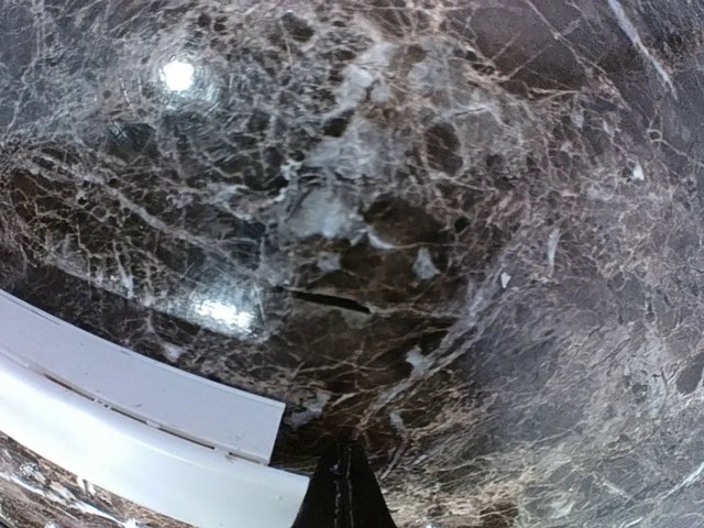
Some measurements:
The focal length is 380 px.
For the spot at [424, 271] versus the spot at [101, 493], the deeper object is the spot at [101, 493].
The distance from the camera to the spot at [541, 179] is 7.3 centimetres.
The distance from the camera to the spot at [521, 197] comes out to 7.4 centimetres.
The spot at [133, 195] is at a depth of 7.7 centimetres.
